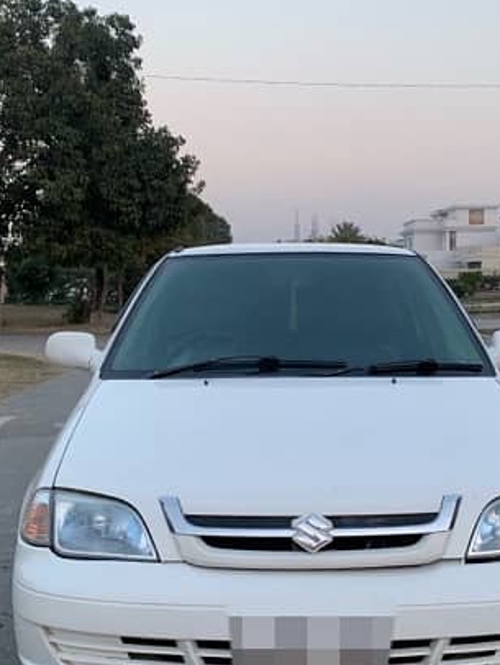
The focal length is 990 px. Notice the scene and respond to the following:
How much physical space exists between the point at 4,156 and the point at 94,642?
91.8 feet

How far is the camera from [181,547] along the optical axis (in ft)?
9.44

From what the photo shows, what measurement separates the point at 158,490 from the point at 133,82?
31.3 metres

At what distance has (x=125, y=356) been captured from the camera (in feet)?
13.8

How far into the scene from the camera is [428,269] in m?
4.81

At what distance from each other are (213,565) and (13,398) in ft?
36.1

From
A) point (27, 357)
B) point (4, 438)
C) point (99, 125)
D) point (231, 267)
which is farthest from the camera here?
point (99, 125)

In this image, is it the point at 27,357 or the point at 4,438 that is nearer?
the point at 4,438

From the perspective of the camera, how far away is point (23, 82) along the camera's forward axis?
94.1 feet

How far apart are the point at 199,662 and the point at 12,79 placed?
92.0 feet

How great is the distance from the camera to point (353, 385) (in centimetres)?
373

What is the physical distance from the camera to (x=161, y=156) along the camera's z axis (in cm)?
3123

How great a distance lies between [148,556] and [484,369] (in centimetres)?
173

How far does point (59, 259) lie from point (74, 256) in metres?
0.46

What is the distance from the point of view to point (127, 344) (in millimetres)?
4287

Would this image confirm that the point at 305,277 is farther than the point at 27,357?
No

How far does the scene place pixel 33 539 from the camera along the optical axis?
10.3 ft

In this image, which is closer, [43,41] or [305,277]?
[305,277]

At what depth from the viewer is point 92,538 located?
3.02 m

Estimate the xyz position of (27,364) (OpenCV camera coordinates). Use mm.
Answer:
(-4198, 601, 18804)

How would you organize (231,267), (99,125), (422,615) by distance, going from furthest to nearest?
(99,125), (231,267), (422,615)

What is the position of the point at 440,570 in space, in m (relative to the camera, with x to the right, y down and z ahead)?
(0.55, 0.68, 2.83)

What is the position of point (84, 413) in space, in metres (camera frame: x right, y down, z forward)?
(-0.60, 0.29, 3.62)
